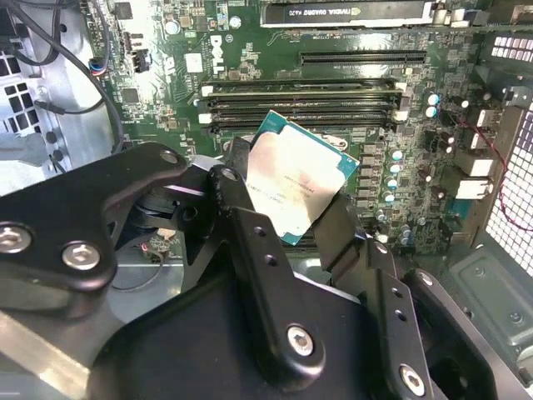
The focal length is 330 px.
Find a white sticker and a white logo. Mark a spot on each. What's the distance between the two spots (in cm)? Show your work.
White sticker: pixel (193, 58), depth ≈ 24.6 cm
White logo: pixel (217, 52), depth ≈ 24.4 cm
Offset in the image plane ≈ 1.9 cm
Depth offset = 24.6 - 24.4 = 0.2 cm
Total distance = √(offset in the image plane² + depth offset²) = √(1.9² + 0.2²) = 1.9 cm
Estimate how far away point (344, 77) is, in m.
0.251
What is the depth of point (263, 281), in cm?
7.1
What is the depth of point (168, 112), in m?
0.266
